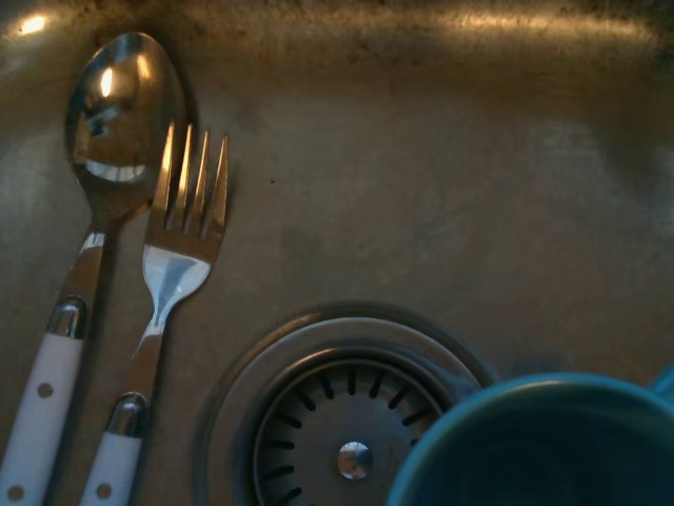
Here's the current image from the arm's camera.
Camera distance of the spoon at column 105, row 157, in millimeters? No need to be exact. Leave out the unit.
Answer: 245
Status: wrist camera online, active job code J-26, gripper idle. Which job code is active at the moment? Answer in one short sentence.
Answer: The active job code is J-26.
In this image, is the drain at column 352, row 426 over 600 mm away from the camera?
Answer: Nope
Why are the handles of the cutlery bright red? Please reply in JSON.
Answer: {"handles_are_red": false, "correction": "The handles are white, with metal rivets."}
Estimate the camera's range to point column 385, row 317. Give it in millimeters. No need to be exact. Leave out the unit.
Answer: 248
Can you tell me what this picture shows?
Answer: A spoon and a fork with white handles lie in a metal sink beside a round drain, with part of a teal mug in the lower right corner.
Check whether the distance from the camera to the fork at column 182, row 227 is below 560 mm.
Answer: Yep
